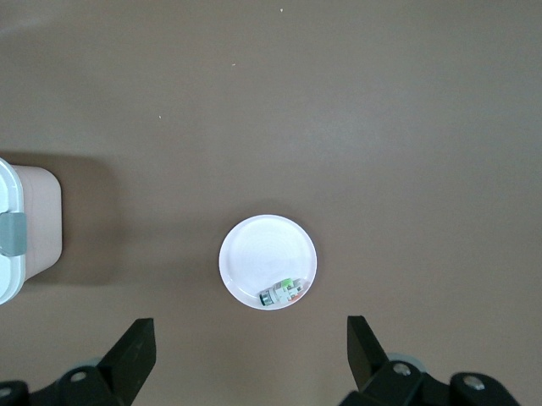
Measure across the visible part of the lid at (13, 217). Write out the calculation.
Real size ≈ 19.7 cm
Edge pixels: (13, 167), (13, 296)
Size in pixels = 296 - 167 = 129 px
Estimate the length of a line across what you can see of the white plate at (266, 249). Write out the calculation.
Real size ≈ 18.3 cm
Edge pixels: (219, 262), (316, 262)
Size in pixels = 316 - 219 = 97 px
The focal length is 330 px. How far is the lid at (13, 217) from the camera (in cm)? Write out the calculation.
Distance = focal length × real size / size in pixels = 330 × 19.7 / 129 = 50.4 cm
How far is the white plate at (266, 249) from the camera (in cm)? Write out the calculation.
Distance = focal length × real size / size in pixels = 330 × 18.3 / 97 = 62.3 cm
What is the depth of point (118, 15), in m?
0.590
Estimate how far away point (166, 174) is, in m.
0.618
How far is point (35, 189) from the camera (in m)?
0.534
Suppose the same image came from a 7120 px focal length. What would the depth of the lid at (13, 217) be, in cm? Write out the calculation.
Distance = focal length × real size / size in pixels = 7120 × 19.7 / 129 = 1087.3 cm
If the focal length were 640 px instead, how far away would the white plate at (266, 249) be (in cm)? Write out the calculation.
Distance = focal length × real size / size in pixels = 640 × 18.3 / 97 = 120.7 cm
